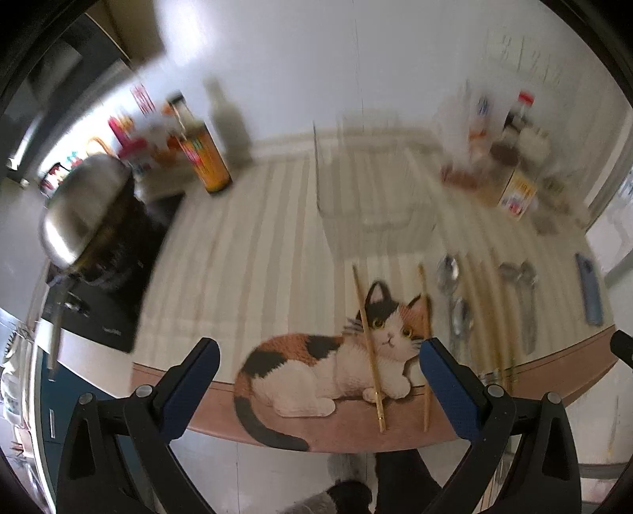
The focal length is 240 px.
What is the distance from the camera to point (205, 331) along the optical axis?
0.33 metres

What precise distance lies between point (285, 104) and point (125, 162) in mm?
504

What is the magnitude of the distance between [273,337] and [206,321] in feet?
0.38

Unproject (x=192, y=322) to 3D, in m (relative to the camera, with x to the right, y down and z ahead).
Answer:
(-0.199, 0.085, 0.339)

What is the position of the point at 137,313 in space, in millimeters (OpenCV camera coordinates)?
(-341, 84, 358)

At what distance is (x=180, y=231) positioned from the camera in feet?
1.47

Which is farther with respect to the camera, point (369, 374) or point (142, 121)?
point (142, 121)

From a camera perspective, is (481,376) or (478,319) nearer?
(481,376)

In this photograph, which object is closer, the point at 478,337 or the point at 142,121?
the point at 478,337

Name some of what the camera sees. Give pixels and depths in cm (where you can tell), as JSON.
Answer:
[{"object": "bench", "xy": [245, 253], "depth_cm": 39.1}, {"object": "clear bin", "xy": [368, 197]}]

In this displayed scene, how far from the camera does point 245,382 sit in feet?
0.93

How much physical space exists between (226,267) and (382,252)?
0.824ft

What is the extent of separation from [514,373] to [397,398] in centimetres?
17.7

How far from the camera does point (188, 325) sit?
1.104ft

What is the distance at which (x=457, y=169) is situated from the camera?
40.1 centimetres

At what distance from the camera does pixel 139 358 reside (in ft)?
1.03

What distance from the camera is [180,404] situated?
6.8 cm

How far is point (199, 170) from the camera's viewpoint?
43.4 centimetres
